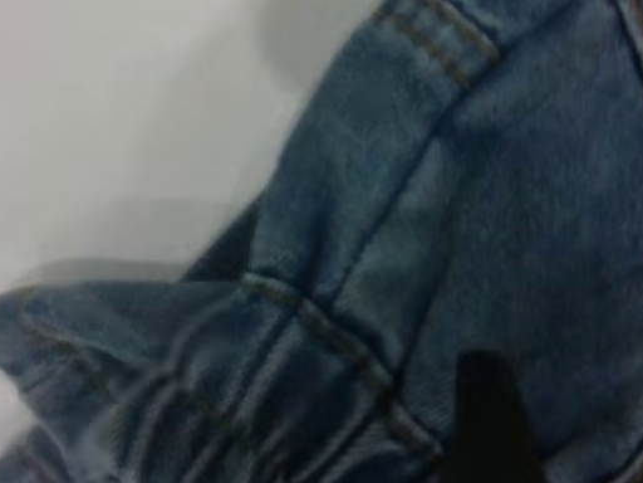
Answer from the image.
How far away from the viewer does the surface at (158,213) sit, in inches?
7.0
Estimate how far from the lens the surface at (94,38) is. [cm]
17.8
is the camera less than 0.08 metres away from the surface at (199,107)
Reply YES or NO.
NO
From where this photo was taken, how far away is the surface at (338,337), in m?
0.169
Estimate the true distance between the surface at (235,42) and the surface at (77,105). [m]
0.039
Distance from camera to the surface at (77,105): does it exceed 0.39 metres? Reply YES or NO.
NO
